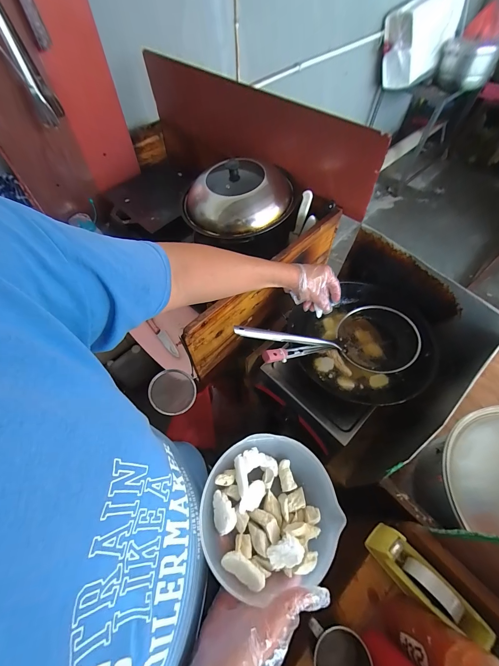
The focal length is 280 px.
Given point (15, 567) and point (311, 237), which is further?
point (311, 237)

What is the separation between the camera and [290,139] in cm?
84.5

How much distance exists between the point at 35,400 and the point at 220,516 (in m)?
0.266

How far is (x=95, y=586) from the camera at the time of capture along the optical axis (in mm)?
207

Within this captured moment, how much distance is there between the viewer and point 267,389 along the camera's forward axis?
75.0 cm

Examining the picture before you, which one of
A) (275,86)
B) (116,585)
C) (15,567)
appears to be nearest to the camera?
(15,567)

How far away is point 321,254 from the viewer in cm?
84.0

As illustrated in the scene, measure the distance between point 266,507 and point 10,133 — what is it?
1.273 meters

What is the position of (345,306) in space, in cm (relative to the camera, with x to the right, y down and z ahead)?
(25.7, -7.1, 74.7)

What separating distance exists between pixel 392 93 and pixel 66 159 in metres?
1.978

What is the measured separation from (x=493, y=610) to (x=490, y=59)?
2.517 m

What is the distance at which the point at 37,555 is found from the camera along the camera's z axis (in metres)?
0.167

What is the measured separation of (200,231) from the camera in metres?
0.731

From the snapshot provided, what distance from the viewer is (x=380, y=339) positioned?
0.718m

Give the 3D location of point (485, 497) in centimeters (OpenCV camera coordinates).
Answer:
(41.7, 28.9, 48.9)

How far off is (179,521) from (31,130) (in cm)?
118.4

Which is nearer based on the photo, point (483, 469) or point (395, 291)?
point (483, 469)

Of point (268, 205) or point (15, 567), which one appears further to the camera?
point (268, 205)

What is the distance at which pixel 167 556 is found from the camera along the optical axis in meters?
0.282

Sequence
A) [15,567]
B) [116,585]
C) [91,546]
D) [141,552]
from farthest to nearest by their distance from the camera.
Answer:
[141,552], [116,585], [91,546], [15,567]

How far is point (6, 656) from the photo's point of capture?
0.144m

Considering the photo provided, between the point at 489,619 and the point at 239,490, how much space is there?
432 millimetres

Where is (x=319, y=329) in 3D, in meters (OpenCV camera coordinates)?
(0.186, -0.009, 0.736)
